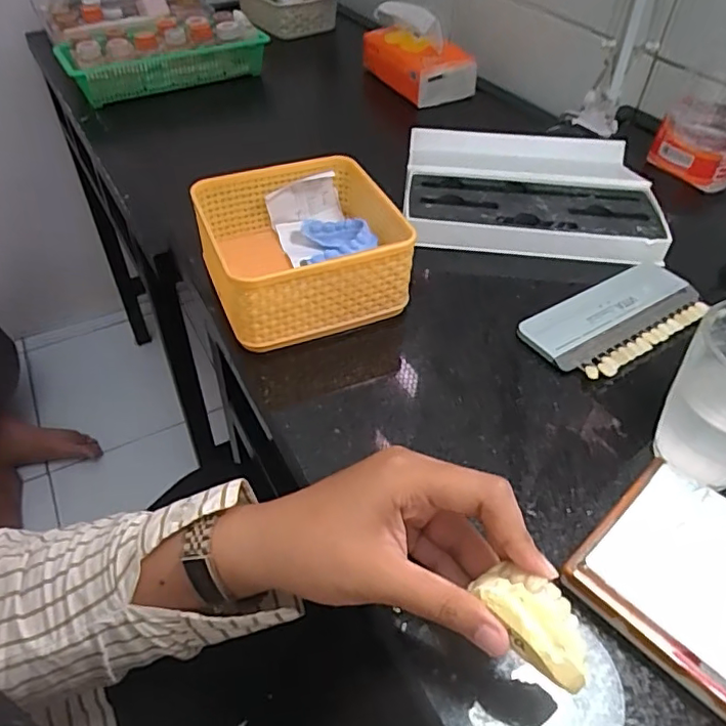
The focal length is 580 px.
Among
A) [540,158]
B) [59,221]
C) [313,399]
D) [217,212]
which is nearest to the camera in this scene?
[313,399]

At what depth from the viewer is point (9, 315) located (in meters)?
1.383

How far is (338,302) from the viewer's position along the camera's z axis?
15.26 inches

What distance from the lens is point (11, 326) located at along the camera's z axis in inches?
54.94

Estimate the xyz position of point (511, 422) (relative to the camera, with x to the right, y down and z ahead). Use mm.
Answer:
(90, 36, 357)

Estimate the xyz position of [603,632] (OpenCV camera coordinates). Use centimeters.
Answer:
(11.2, 12.6, 27.7)

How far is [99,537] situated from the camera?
1.001 ft

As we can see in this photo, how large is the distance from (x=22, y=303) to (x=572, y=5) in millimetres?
1354

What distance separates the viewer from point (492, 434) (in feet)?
1.147

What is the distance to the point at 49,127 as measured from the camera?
1.074m

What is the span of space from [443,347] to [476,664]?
20.0 cm

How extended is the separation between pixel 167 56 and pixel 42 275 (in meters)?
0.738

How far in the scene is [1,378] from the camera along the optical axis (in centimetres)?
107.3

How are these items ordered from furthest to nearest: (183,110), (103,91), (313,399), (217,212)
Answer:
(183,110)
(103,91)
(217,212)
(313,399)

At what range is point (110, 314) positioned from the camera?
143.0cm

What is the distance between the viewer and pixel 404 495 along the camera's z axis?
247 mm

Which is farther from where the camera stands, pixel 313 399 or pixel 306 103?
pixel 306 103

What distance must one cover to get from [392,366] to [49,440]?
1.050 meters

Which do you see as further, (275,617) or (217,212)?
(217,212)

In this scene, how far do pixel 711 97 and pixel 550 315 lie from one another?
1.126 ft

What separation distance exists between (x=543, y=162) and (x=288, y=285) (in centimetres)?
35.7

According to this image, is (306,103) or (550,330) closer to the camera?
(550,330)

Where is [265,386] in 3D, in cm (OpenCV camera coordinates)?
(-6.3, 1.5, 37.2)
